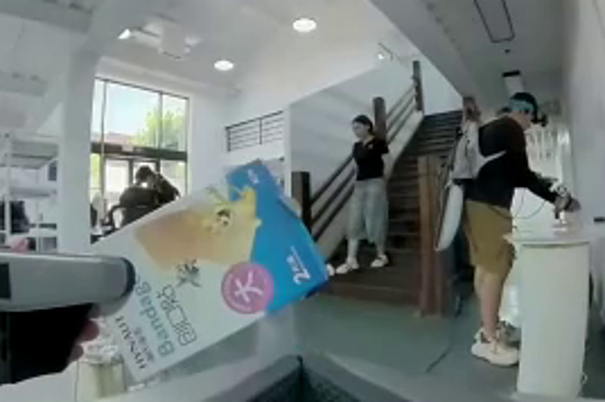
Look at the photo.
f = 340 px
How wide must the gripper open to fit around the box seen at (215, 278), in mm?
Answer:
roughly 87 mm
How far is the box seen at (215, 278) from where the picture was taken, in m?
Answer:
roughly 0.196 m
